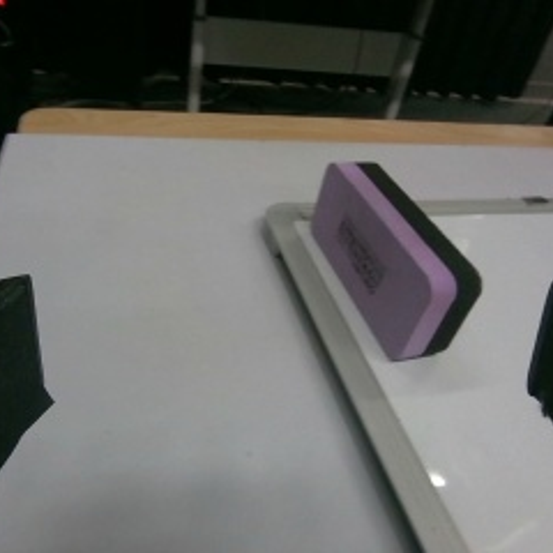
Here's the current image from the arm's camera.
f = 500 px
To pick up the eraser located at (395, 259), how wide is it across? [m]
Approx. 0.055 m.
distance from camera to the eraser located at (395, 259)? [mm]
Approx. 231 mm.
